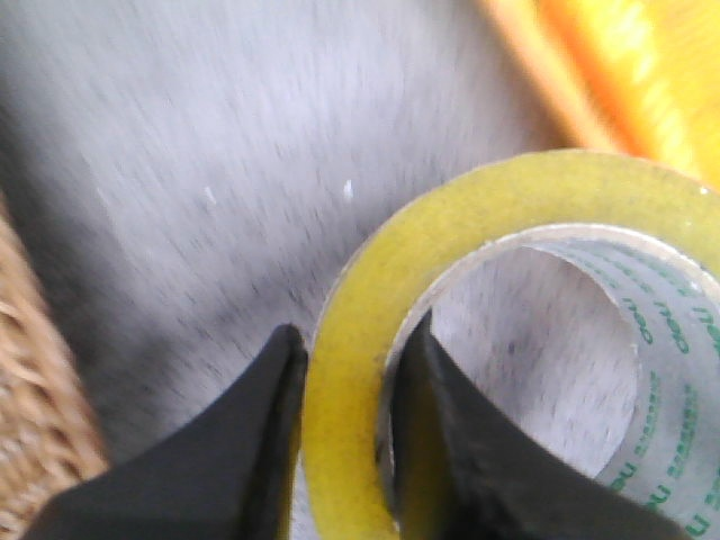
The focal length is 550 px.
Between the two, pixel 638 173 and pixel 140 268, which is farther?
pixel 140 268

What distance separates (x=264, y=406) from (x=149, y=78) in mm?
228

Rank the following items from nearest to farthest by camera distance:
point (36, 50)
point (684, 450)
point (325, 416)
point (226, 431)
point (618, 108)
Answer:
1. point (226, 431)
2. point (325, 416)
3. point (684, 450)
4. point (618, 108)
5. point (36, 50)

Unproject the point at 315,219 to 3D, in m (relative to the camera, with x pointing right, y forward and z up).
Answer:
(-0.021, 0.255, 0.012)

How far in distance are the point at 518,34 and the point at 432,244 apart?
0.146 m

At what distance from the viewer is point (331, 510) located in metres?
0.104

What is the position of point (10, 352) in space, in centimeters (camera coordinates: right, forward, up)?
(-11.1, 17.7, -3.4)

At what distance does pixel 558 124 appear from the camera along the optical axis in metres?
0.274

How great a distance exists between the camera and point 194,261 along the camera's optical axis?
24.7cm

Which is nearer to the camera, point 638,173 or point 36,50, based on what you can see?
point 638,173

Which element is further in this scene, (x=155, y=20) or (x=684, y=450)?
(x=155, y=20)

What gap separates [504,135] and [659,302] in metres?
0.154

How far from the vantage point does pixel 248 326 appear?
0.242 m

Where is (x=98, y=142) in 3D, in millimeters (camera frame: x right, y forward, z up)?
(-120, 255, 47)

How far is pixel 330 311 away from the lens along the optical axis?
0.105 m

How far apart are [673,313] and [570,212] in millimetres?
47

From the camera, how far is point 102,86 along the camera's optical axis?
0.856 ft

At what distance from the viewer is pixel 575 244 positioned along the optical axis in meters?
0.131

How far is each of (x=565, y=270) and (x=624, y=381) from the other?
55 millimetres

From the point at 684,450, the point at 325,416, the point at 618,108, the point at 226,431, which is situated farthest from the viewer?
the point at 618,108

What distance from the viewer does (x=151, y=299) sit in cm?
24.2

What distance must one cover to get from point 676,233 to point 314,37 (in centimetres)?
21.3

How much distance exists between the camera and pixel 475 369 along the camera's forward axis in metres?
0.246
